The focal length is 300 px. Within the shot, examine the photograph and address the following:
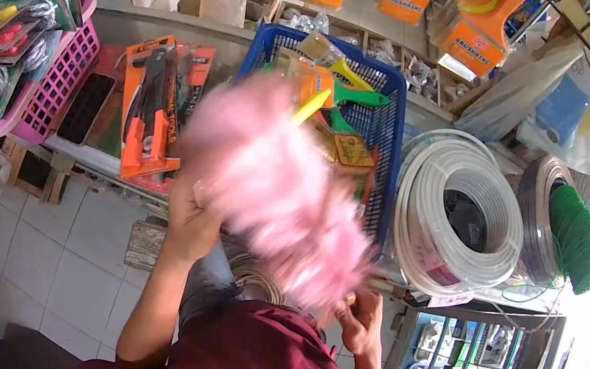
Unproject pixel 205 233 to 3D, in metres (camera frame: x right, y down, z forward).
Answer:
(-0.074, 0.041, 0.236)

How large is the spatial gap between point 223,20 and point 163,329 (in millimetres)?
730

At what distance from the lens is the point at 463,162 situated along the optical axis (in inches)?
16.82

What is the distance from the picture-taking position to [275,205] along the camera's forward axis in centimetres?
21.0

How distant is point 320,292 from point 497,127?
0.50 meters

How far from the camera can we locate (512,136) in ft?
1.90

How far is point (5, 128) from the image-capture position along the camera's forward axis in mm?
270

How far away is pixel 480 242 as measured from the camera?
1.403ft

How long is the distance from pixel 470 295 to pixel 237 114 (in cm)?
58.3

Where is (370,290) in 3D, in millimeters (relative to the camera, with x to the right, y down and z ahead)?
(100, 134, 351)

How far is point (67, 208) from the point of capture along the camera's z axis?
1252 millimetres

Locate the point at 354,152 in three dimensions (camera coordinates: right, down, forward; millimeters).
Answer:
(93, -49, 452)

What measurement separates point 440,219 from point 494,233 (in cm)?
16.0

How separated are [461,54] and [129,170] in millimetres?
529

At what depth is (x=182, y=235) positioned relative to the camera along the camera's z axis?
24.1cm

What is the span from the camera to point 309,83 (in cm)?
42.1

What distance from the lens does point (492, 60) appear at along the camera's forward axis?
0.34 metres
